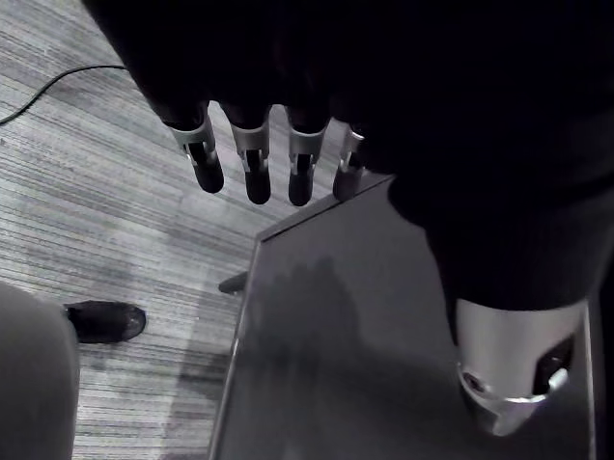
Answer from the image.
What's the camera's distance to the spot at (126, 334)?
[A] 813 millimeters
[B] 526 millimeters
Answer:
B
Check whether the distance from the camera to the spot at (407, 346) is below 310 millimeters.
[A] No
[B] Yes
Answer:
B
I'm checking: the spot at (346, 368) further than 300 millimeters from the camera?
[A] No
[B] Yes
Answer:
A
